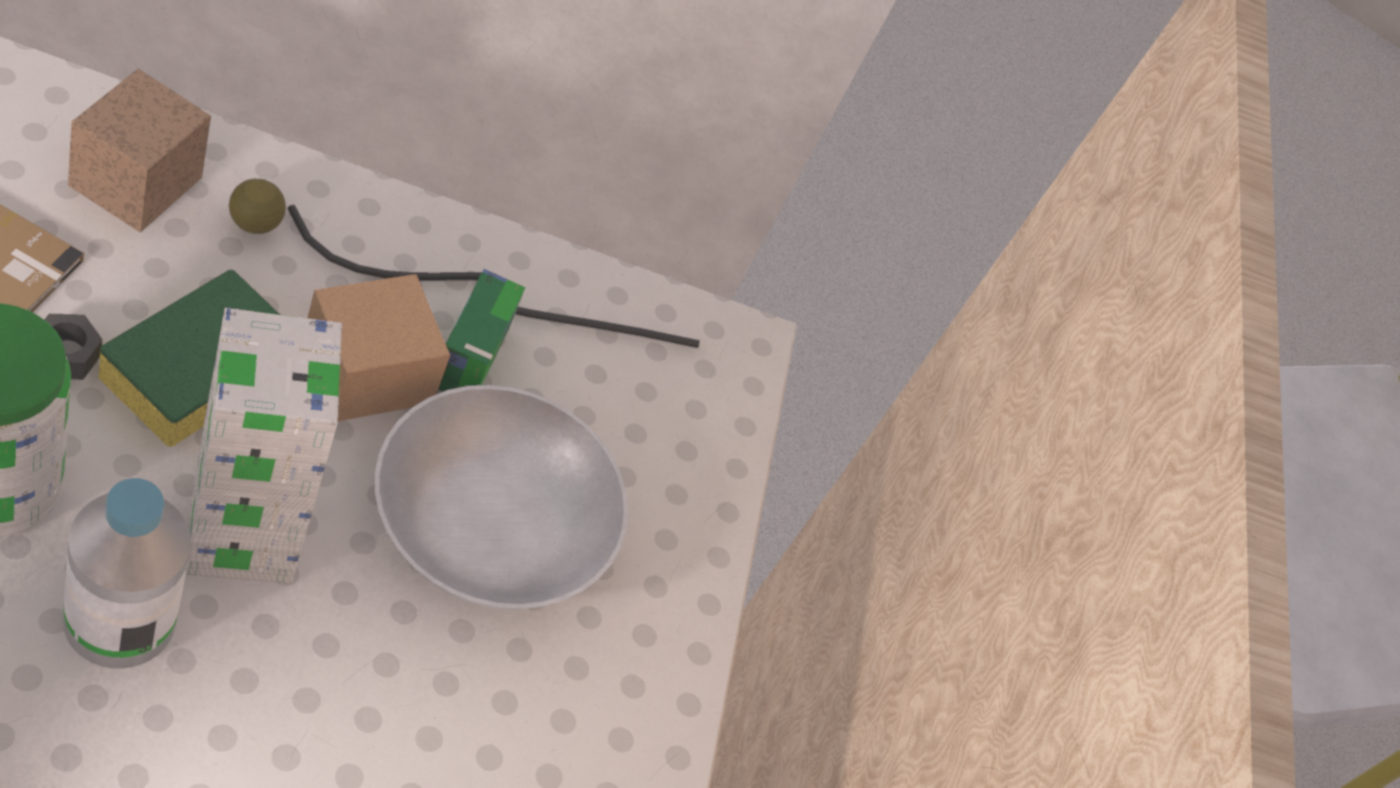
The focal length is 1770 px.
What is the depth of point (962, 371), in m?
1.30
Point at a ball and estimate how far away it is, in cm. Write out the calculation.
Position in the image: (257, 206)
Opposite edges: (229, 206), (285, 206)
Span in the image = 285 - 229 = 56 px
True span ≈ 3.8 cm
Distance from the camera = focal length × true span / span in the image = 1770 × 3.8 / 56 = 120.1 cm
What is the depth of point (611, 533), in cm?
118.5
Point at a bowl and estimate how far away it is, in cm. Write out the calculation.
Position in the image: (501, 497)
Opposite edges: (376, 497), (626, 497)
Span in the image = 626 - 376 = 250 px
True span ≈ 16.7 cm
Distance from the camera = focal length × true span / span in the image = 1770 × 16.7 / 250 = 118.2 cm
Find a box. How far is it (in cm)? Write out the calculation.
Position in the image: (263, 444)
Opposite edges: (202, 437), (326, 460)
Span in the image = √((326 - 202)² + (460 - 437)²) = 126 px
True span ≈ 7.0 cm
Distance from the camera = focal length × true span / span in the image = 1770 × 7.0 / 126 = 98.3 cm
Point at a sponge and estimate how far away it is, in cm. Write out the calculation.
Position in the image: (175, 357)
Opposite edges: (130, 408), (251, 287)
Span in the image = √((251 - 130)² + (408 - 287)²) = 171 px
True span ≈ 11.7 cm
Distance from the camera = focal length × true span / span in the image = 1770 × 11.7 / 171 = 121.1 cm
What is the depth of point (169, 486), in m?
1.14
